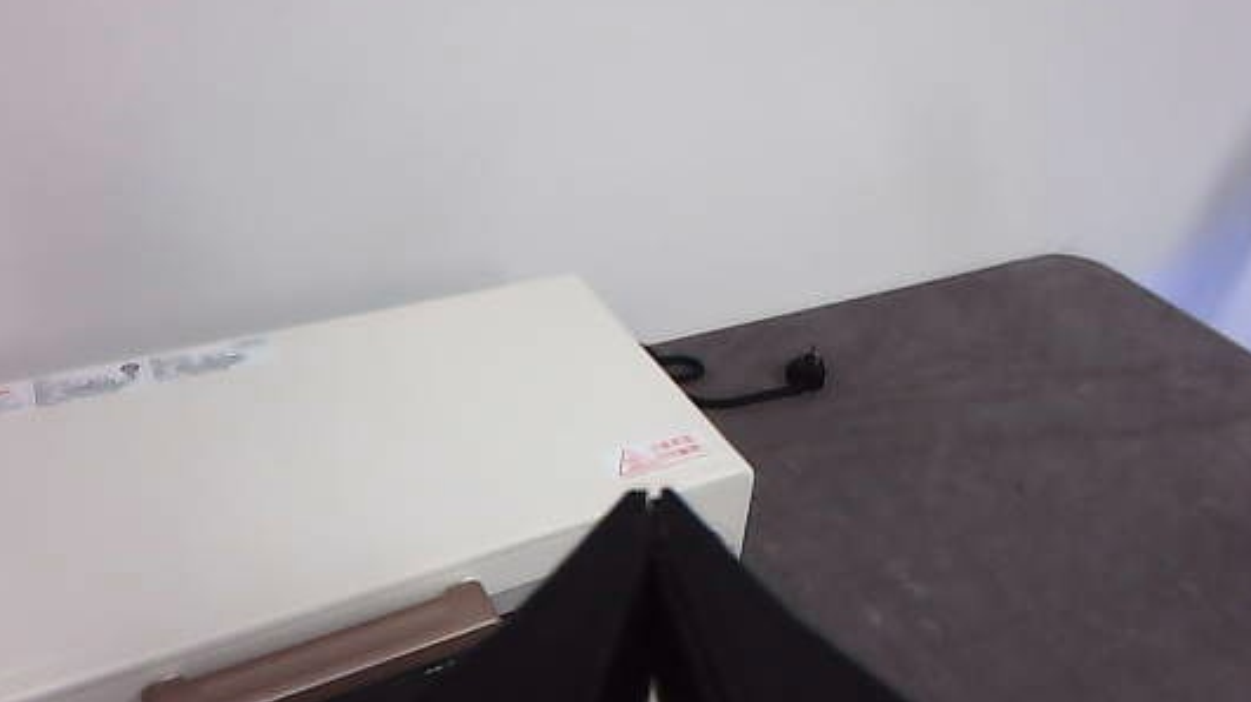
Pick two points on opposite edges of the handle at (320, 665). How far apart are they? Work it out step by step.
Physical size: about 2.5 cm
Edge pixels: (311, 639), (330, 695)
Size in pixels = sqrt((330 - 311)^2 + (695 - 639)^2) = 59 px
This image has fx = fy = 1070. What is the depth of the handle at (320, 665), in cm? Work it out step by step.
Distance from the camera = focal length * physical size / size in pixels = 1070 * 2.5 / 59 = 45.3 cm
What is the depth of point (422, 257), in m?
0.827
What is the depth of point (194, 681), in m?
0.410
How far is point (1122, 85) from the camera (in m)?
1.105
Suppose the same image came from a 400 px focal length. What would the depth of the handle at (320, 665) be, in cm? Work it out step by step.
Distance from the camera = focal length * physical size / size in pixels = 400 * 2.5 / 59 = 16.9 cm
